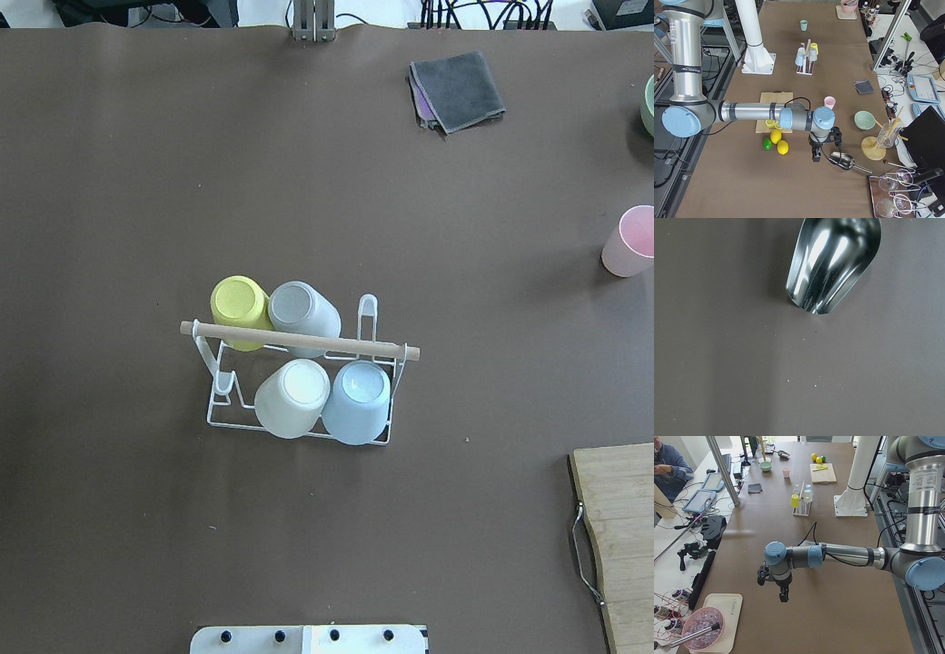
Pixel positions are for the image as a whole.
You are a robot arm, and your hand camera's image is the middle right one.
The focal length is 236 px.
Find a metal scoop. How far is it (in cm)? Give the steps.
Pixel: (831, 264)
Edges: (794, 250), (864, 271)
Apparent size = sqrt((864 - 794)^2 + (271 - 250)^2) = 73 px
Actual size: about 9.2 cm
Depth = focal length * actual size / apparent size = 236 * 9.2 / 73 = 29.7 cm
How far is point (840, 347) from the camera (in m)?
0.331
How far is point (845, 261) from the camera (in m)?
0.300
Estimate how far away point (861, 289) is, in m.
0.326
